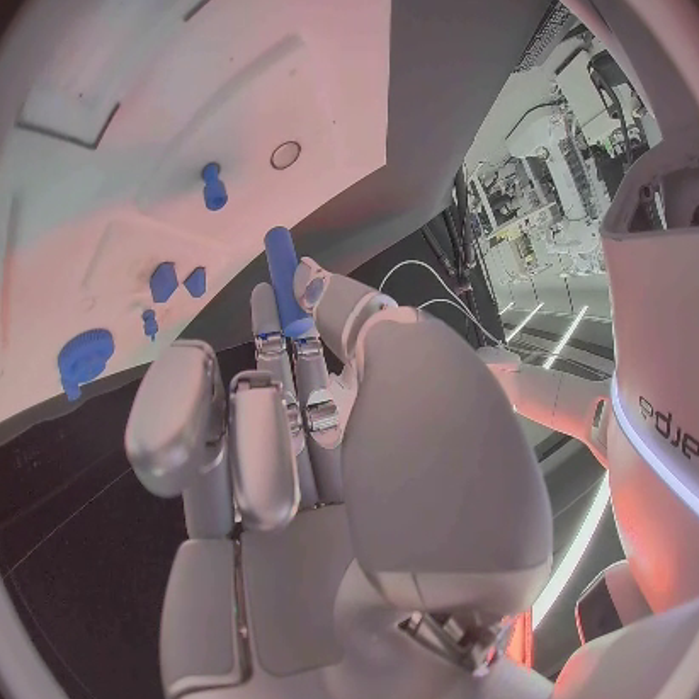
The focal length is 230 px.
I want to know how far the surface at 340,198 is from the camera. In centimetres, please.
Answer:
It's about 24.2 centimetres away.
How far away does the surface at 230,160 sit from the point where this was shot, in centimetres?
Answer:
I'd estimate 11.0 centimetres.
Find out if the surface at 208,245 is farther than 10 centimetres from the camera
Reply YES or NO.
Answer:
YES
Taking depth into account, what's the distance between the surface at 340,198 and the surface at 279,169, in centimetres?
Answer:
It comes to 11.2 centimetres.
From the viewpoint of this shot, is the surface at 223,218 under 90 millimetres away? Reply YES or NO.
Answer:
NO
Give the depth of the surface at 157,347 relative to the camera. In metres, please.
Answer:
I'd estimate 0.262 metres.
